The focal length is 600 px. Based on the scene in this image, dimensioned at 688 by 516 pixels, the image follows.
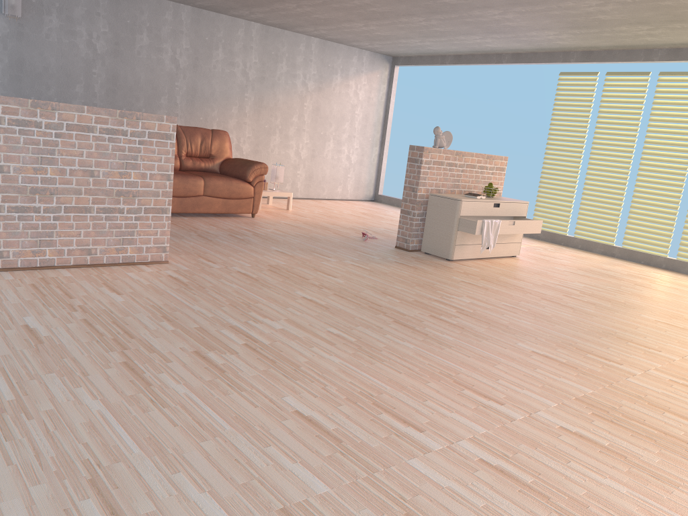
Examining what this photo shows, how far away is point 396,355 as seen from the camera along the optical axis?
3.06 metres

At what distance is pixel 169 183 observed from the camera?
4247 millimetres

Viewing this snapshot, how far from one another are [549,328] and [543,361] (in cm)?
69

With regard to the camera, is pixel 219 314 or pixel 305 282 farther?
pixel 305 282

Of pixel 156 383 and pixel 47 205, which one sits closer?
pixel 156 383

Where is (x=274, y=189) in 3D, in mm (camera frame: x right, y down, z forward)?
(-951, -942, 8149)

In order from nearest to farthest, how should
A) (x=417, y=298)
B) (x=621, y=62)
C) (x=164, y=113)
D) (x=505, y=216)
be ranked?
(x=417, y=298)
(x=505, y=216)
(x=621, y=62)
(x=164, y=113)

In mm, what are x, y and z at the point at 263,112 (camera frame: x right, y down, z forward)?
(-1181, -2140, 8768)

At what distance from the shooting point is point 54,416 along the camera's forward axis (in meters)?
2.06

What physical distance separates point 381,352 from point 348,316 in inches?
22.9

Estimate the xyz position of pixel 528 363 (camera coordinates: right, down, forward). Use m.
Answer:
(0.98, 0.56, 3.18)

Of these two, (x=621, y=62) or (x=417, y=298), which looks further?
(x=621, y=62)

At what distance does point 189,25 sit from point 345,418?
688 cm

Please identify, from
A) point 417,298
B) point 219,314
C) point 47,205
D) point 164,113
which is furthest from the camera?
point 164,113

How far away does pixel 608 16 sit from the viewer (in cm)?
567

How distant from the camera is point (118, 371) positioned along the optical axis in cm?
247

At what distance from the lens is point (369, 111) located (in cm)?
1005

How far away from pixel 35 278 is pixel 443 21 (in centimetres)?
522

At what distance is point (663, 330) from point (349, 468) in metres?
3.14

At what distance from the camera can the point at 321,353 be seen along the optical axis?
2952 mm

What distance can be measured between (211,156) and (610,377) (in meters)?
5.45

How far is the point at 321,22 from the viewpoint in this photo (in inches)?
305

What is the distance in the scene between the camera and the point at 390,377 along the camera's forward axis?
276 cm
